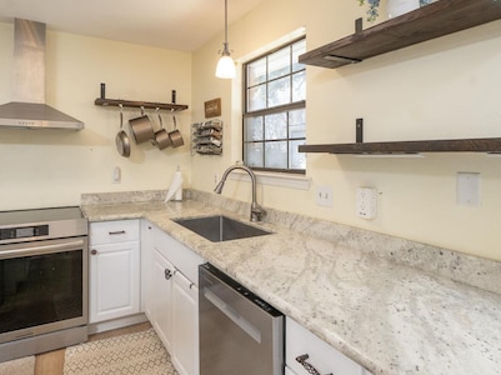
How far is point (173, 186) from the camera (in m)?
3.027
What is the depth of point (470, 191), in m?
1.152
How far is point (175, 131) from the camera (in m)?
3.166
